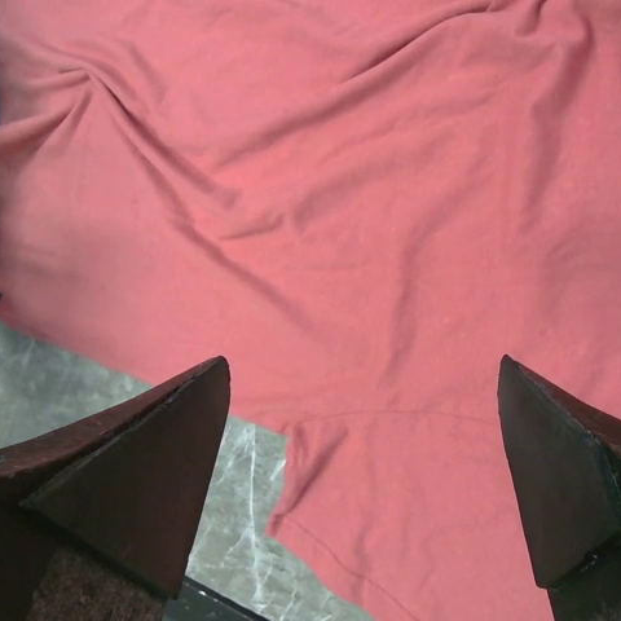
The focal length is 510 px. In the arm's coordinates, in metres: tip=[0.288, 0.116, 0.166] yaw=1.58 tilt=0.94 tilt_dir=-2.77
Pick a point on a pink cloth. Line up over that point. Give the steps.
Pink cloth: at (349, 197)
Where the gripper would land: (492, 334)
Error right in the image ≈ -0.090 m
Error up in the image ≈ 0.086 m
Image right, in the arm's axes = (cos(yaw), sin(yaw)) = (cos(1.58), sin(1.58)) = (-0.009, 1.000)
Image up, in the arm's axes = (-sin(yaw), cos(yaw)) = (-1.000, -0.009)
Move = error right * image right + error up * image up = -0.090 * (-0.009, 1.000) + 0.086 * (-1.000, -0.009) = (-0.085, -0.091) m
Target = tip + move = (0.288, 0.116) + (-0.085, -0.091) = (0.203, 0.025) m
Distance to move = sqrt((-0.085)^2 + (-0.091)^2) = 0.125 m
Lined up already (within 0.02 m)? 0.125 >= 0.02, so no
